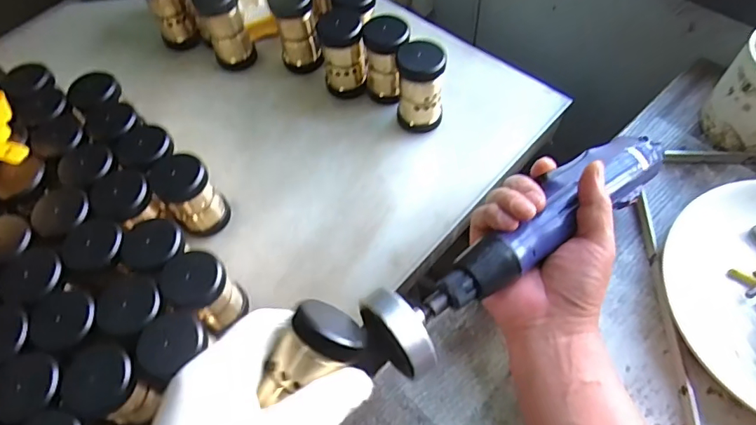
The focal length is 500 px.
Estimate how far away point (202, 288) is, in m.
0.367
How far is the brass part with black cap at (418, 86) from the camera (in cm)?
48.2
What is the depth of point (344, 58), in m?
0.495
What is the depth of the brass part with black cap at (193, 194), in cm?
43.9
